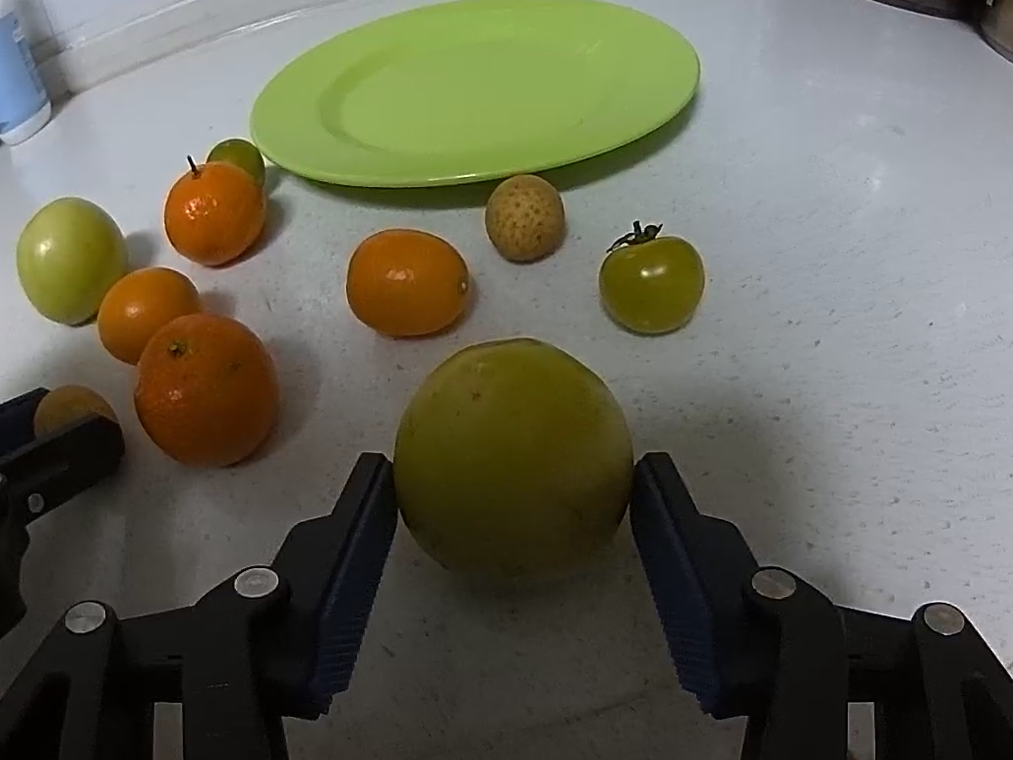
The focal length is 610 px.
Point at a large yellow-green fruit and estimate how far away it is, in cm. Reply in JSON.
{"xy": [512, 459], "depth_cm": 9.8}
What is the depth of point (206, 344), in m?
0.138
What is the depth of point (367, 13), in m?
0.429
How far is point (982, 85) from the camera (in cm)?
28.9
